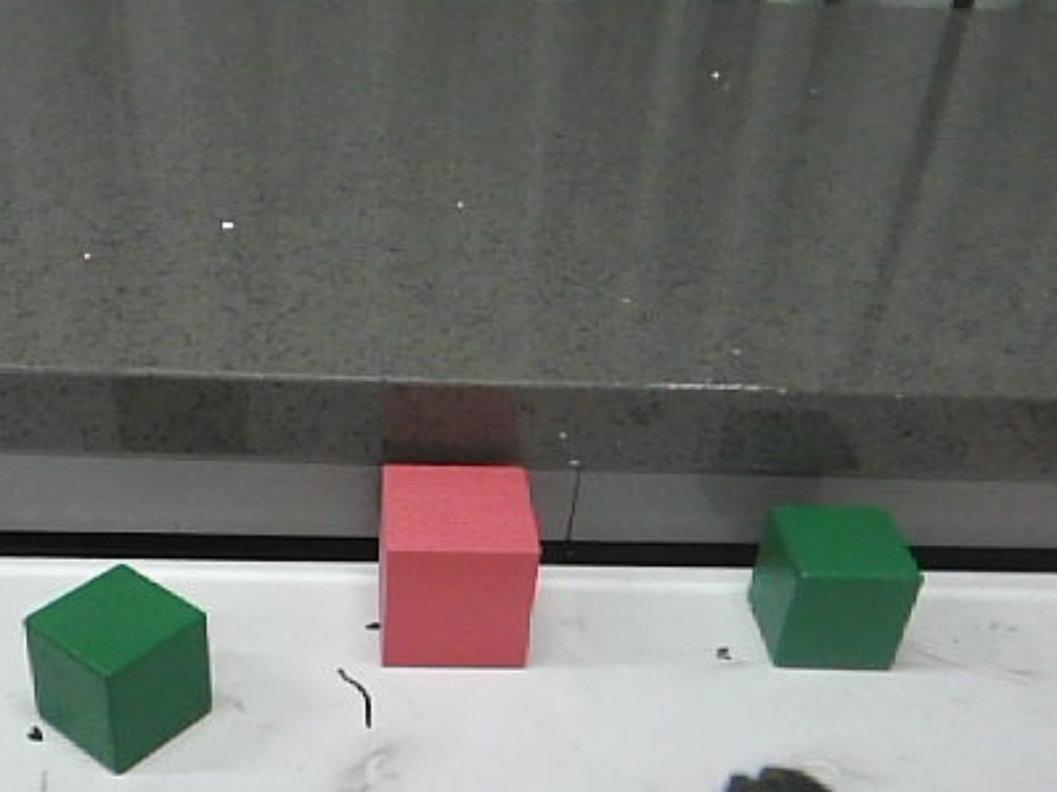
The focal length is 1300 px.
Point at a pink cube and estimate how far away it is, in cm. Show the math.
Location: (462, 546)
Edge pixels: (459, 467), (459, 666)
Size in pixels = 666 - 467 = 199 px
Real size ~ 8.1 cm
Distance from the camera = focal length * real size / size in pixels = 1300 * 8.1 / 199 = 52.9 cm
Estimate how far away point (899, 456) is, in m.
0.553
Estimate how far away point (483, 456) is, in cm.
55.3
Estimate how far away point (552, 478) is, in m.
0.562
